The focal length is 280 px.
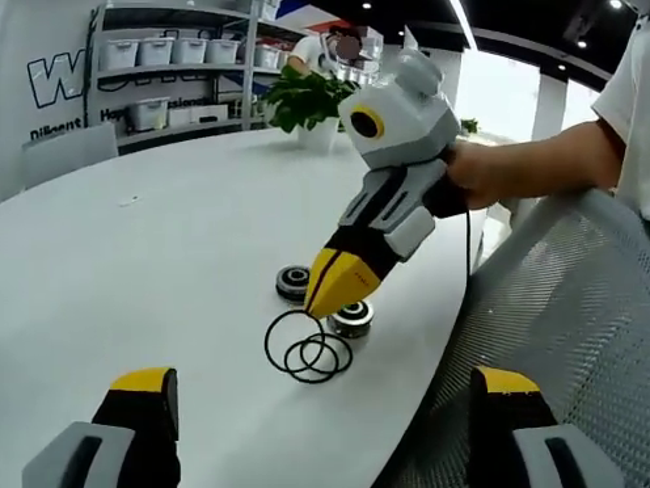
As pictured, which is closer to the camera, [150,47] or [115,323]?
[115,323]

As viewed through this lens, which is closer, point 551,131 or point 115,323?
point 115,323

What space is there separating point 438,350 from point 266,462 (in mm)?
174

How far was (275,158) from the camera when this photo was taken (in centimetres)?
80.1

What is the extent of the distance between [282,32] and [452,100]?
3894mm

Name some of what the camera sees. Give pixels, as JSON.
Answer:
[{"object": "held ring", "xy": [290, 335]}]

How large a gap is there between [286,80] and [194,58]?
1661 mm

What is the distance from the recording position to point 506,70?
3820 millimetres

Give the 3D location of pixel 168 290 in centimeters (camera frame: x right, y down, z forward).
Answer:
(-16.9, 5.0, 26.2)

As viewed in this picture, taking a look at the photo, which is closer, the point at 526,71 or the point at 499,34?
the point at 499,34

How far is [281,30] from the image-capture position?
2.428 metres

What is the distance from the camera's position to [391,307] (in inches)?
10.85

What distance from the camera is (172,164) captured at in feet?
2.308

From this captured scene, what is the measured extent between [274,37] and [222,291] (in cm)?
363.3

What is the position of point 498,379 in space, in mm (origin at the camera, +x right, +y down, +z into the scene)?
(67, 53, 83)

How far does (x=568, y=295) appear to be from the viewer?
0.151 metres

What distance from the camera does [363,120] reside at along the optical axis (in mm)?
181

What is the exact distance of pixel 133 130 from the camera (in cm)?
185.8
